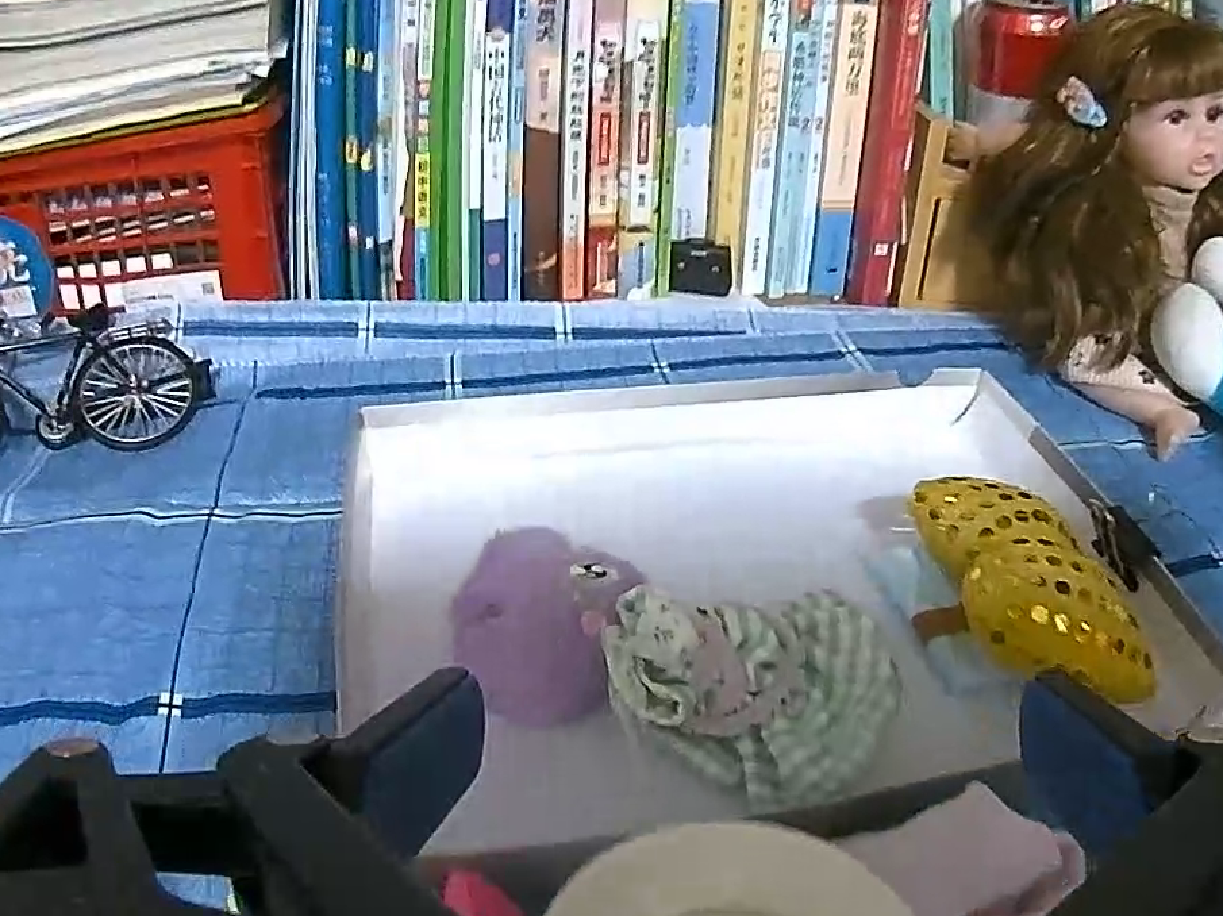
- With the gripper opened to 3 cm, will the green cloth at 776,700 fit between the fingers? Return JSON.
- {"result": false}
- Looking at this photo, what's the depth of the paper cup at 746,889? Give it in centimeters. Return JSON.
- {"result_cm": 19.0}
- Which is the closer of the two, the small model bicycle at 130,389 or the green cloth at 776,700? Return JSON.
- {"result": "green cloth"}
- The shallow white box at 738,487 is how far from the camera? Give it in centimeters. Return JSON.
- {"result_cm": 43.8}
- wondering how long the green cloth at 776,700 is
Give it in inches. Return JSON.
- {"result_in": 3.4}
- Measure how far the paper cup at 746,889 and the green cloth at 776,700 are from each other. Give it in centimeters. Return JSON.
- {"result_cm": 10.5}
